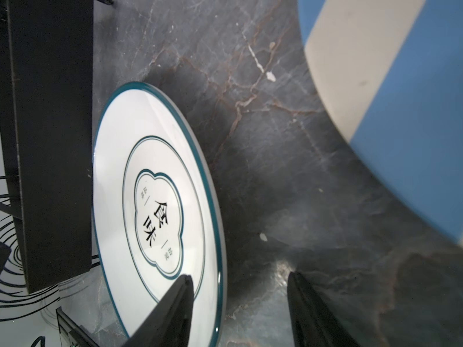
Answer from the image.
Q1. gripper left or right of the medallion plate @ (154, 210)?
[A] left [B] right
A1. B

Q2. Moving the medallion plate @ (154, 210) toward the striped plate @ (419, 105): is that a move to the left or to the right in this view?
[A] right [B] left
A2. A

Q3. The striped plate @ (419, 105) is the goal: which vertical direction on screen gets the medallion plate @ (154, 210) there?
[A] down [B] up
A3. B

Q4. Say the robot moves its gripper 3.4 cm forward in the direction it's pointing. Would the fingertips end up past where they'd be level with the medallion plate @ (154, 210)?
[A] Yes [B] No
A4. B

